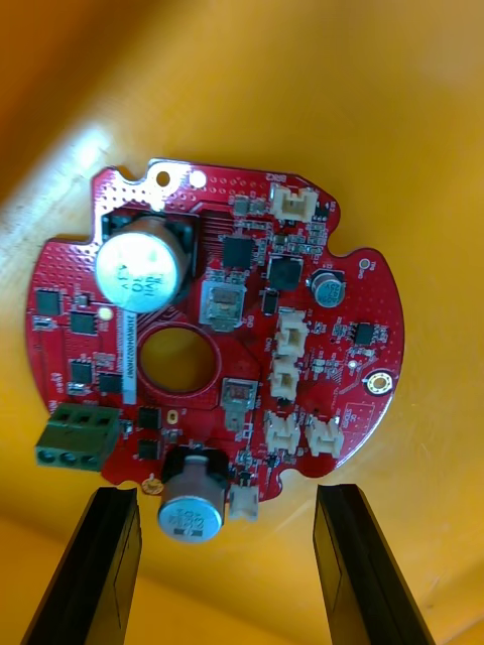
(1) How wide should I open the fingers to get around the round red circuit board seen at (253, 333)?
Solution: 9.1 centimetres
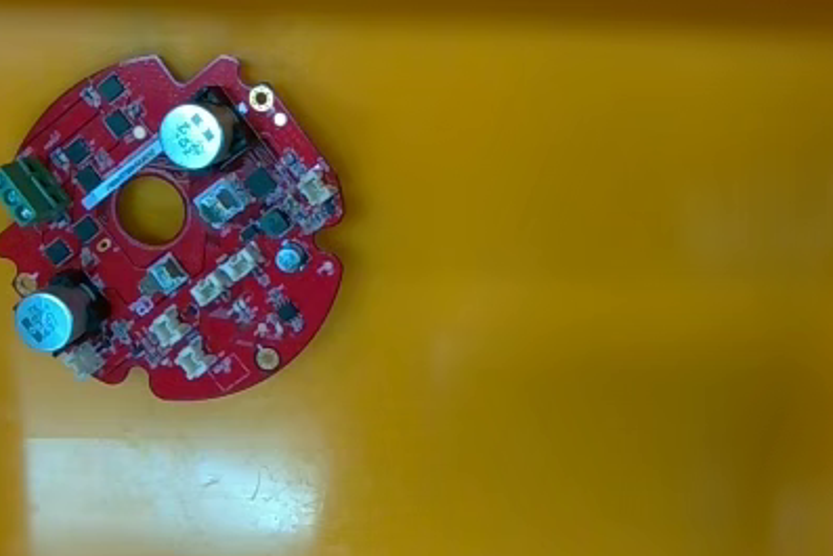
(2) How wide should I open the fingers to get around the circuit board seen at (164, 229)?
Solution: 8.5 centimetres
